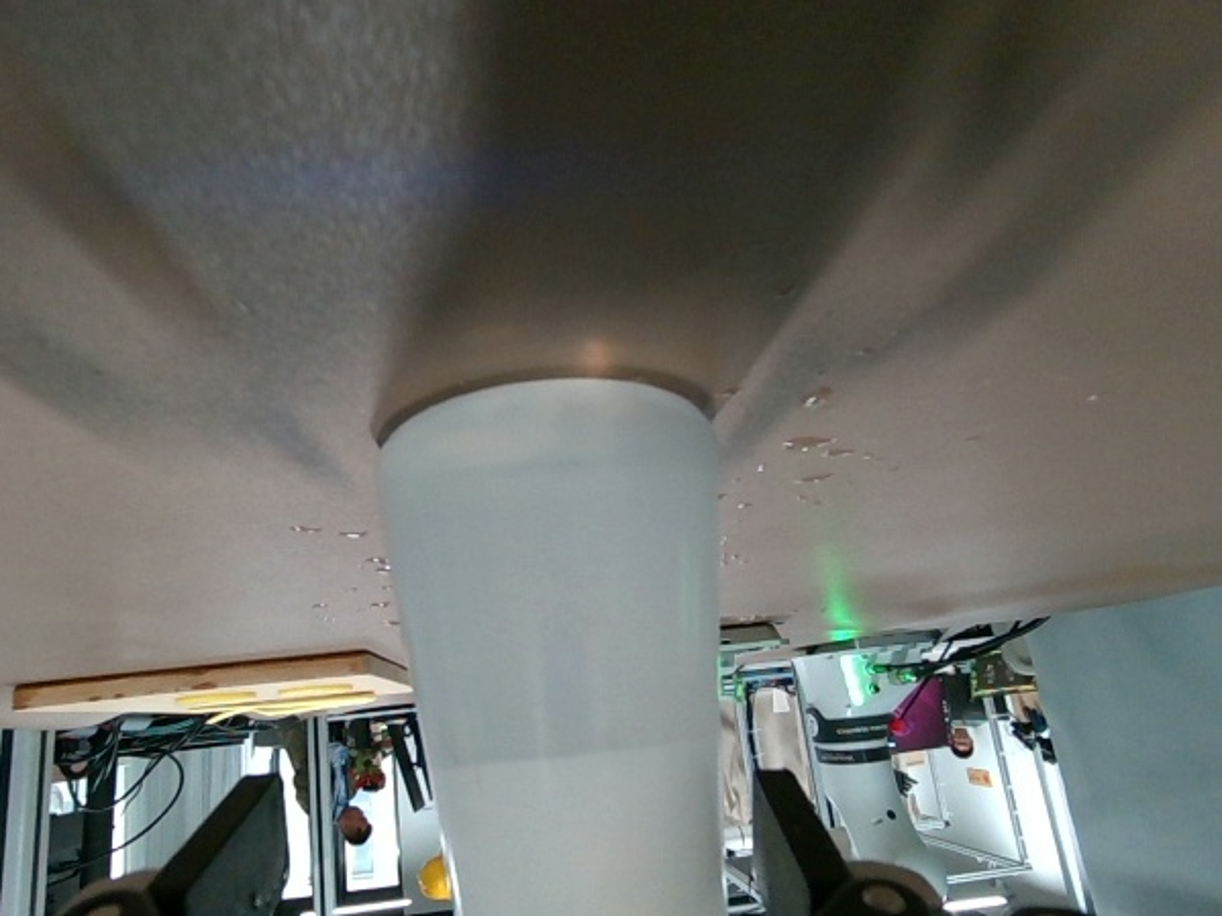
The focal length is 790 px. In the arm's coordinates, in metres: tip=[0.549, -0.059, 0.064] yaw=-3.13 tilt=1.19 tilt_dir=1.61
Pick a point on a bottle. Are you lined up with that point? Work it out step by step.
Bottle: pixel (562, 676)
Spot straight below the gripper: (498, 460)
Error right in the picture: about 0.010 m
Error up in the picture: about 0.040 m, after correcting for the viewing angle (in raw pixels, the point is below the landing spot)
Picture right, in the arm's axes = (cos(yaw), sin(yaw)) = (cos(-3.13), sin(-3.13)) = (-1.000, -0.012)
Picture up, in the arm's axes = (-sin(yaw), cos(yaw)) = (0.012, -1.000)
Move = error right * picture right + error up * picture up = 0.010 * (-1.000, -0.012) + 0.040 * (0.012, -1.000) = (-0.010, -0.040) m
Goal = tip + move = (0.549, -0.059) + (-0.010, -0.040) = (0.539, -0.099) m
Length of the move = sqrt((-0.010)^2 + (-0.040)^2) = 0.041 m
Lined up (within 0.02 m)? 0.041 >= 0.02, so no
